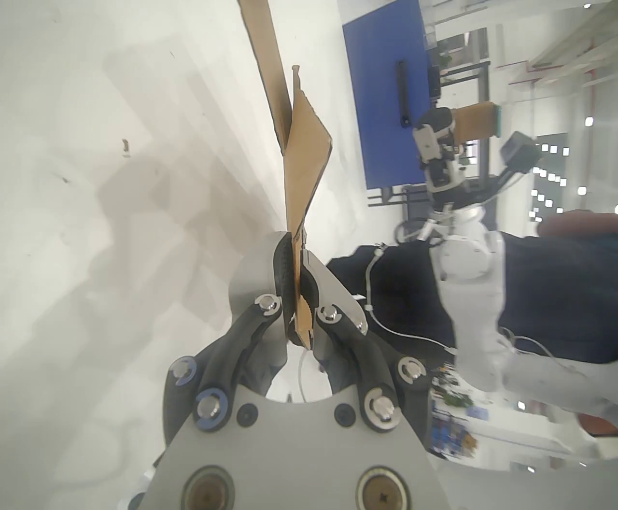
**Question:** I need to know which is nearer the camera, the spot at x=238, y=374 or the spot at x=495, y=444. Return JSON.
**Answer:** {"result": "spot at x=238, y=374"}

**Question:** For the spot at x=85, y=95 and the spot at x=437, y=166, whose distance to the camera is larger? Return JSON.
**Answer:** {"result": "spot at x=437, y=166"}

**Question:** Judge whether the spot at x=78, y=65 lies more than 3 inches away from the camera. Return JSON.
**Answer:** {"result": true}

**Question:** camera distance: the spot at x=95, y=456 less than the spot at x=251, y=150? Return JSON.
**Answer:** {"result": true}

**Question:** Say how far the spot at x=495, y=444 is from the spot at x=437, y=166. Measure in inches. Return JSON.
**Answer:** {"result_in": 291.0}

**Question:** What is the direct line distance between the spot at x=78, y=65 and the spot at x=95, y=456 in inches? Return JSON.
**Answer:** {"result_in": 9.3}

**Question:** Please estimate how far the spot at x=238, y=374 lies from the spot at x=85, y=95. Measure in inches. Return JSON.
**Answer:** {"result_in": 7.1}

